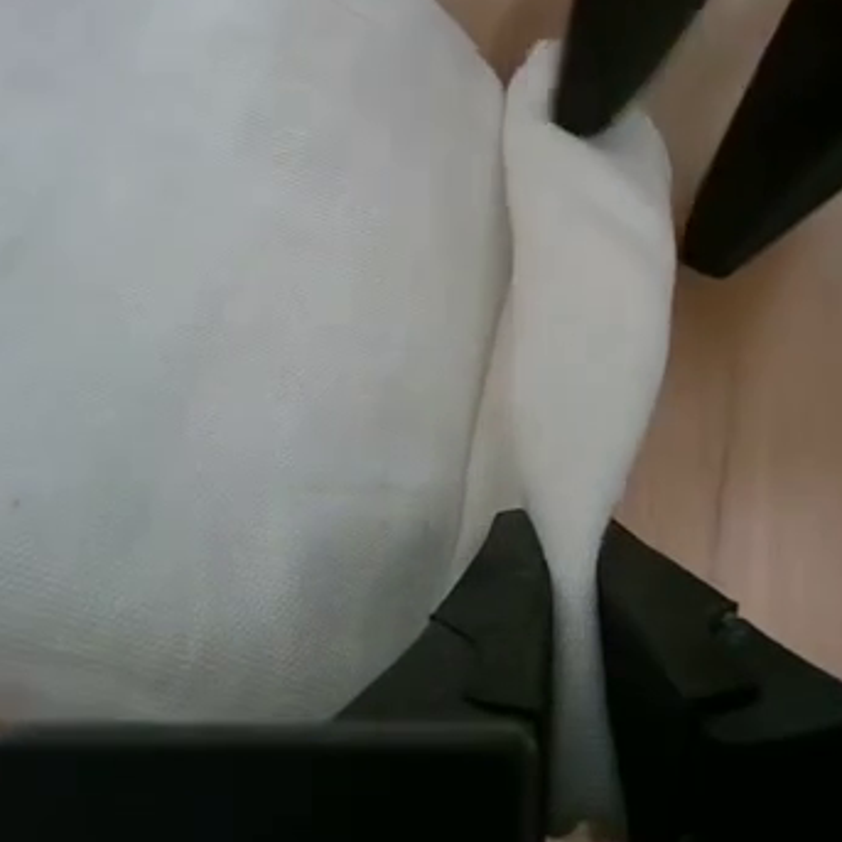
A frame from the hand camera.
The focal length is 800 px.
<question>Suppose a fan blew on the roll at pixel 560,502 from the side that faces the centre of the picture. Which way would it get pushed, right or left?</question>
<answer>right</answer>
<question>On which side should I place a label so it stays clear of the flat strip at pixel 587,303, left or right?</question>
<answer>left</answer>
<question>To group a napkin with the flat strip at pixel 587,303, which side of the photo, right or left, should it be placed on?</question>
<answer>right</answer>
